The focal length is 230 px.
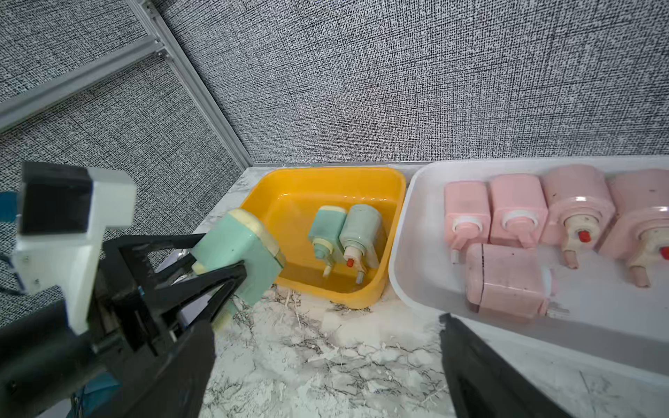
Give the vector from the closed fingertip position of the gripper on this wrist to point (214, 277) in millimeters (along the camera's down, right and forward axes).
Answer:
(3, -86, 84)

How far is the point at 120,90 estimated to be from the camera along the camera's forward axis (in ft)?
1.871

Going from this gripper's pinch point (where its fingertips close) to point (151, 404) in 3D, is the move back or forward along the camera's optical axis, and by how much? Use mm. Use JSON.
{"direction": "back", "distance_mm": 30}

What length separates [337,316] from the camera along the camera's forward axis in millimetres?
369

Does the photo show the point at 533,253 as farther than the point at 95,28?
No

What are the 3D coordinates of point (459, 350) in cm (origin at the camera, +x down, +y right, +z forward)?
(4.8, 4.7, 8.2)

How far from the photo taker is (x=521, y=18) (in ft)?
1.119

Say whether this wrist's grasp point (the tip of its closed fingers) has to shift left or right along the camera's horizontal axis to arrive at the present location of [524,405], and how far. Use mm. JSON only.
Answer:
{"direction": "right", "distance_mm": 47}

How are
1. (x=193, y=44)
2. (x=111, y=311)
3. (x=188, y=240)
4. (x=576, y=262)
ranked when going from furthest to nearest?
(x=193, y=44) → (x=576, y=262) → (x=188, y=240) → (x=111, y=311)

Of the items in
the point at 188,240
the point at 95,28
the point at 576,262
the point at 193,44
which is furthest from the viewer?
the point at 193,44

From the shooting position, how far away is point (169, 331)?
0.154 metres

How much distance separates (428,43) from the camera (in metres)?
0.409

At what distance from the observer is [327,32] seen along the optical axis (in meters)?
0.469

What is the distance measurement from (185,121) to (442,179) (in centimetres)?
71.1

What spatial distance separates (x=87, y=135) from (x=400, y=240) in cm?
70.8

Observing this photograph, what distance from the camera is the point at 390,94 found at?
49.4 cm

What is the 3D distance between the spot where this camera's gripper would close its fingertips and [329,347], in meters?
0.288

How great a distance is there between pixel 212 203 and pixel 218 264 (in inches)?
25.87

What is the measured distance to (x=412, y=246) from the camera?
0.361 m

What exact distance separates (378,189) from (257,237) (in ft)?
1.035

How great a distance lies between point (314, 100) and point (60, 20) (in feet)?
1.784

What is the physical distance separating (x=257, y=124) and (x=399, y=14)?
0.483 m

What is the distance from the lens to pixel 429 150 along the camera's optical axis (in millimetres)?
534

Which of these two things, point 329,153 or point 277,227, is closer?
point 277,227

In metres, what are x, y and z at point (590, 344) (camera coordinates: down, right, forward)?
(0.140, 0.279, 0.246)

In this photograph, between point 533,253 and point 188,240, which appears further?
point 533,253

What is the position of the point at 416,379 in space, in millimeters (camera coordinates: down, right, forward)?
(199, 109, 282)
